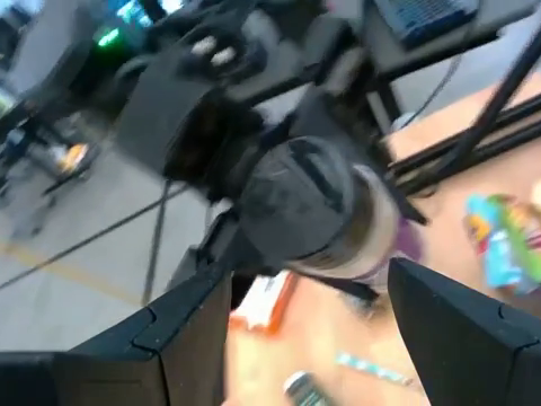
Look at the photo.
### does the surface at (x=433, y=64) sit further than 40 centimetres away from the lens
Yep

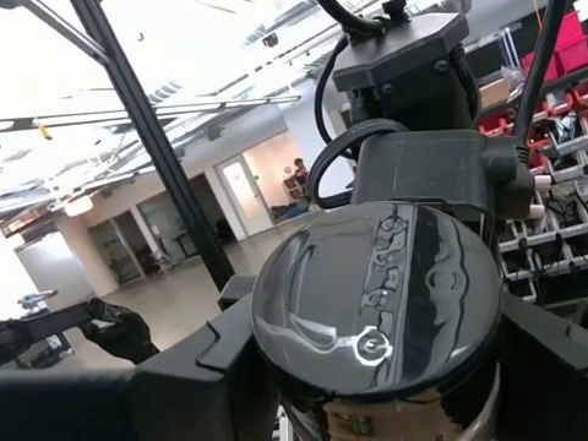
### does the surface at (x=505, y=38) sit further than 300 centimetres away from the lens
Yep

